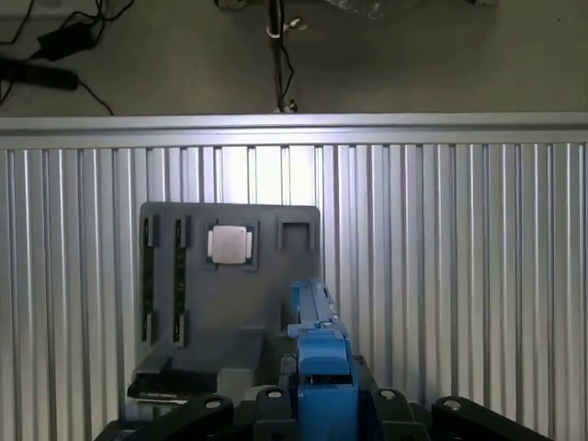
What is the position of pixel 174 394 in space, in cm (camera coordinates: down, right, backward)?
(16.3, -11.4, -34.5)

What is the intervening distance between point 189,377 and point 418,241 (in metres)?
0.299

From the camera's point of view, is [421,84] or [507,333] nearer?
[507,333]

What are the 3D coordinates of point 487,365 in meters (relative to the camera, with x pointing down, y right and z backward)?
(0.169, 0.234, -0.431)

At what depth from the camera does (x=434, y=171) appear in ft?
1.406

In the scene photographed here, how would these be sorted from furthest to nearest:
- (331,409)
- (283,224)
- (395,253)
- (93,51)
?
(93,51) → (395,253) → (283,224) → (331,409)

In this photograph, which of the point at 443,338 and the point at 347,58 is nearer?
the point at 443,338

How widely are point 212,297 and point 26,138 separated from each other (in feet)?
0.933

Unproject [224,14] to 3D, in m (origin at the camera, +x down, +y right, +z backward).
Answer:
(-0.743, -0.242, -1.264)

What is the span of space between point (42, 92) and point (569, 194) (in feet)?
4.963

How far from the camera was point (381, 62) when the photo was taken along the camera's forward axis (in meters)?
1.253

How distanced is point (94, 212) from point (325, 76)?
1029 millimetres

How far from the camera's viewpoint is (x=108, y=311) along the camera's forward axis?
1.376 ft

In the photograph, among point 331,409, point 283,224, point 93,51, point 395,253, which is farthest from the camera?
point 93,51

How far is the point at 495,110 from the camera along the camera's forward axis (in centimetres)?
126.1

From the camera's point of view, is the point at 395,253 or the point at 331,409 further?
the point at 395,253

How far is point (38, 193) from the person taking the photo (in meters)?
0.417

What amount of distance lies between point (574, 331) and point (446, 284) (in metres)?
0.170

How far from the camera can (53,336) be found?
423mm

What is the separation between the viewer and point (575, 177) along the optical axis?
0.434 meters

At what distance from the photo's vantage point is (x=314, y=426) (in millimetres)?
109

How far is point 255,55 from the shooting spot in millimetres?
1263

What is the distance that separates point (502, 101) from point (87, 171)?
4.405ft
